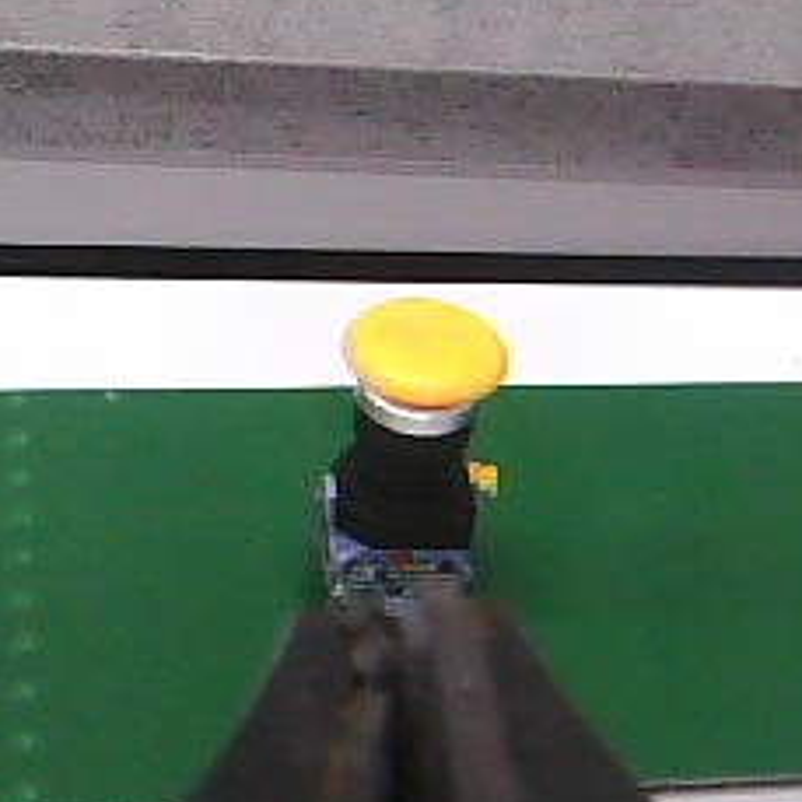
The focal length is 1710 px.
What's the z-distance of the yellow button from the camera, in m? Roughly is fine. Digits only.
0.39
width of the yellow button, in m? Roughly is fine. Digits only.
0.04
